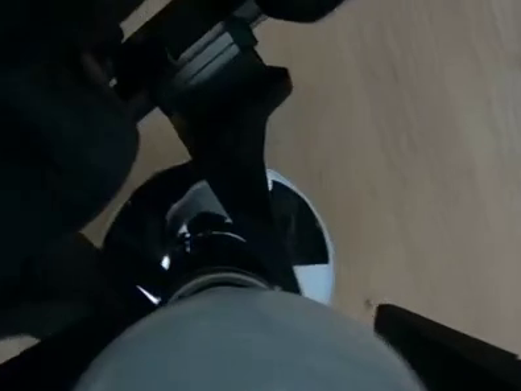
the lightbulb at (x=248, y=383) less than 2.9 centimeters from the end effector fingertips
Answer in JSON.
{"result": false}
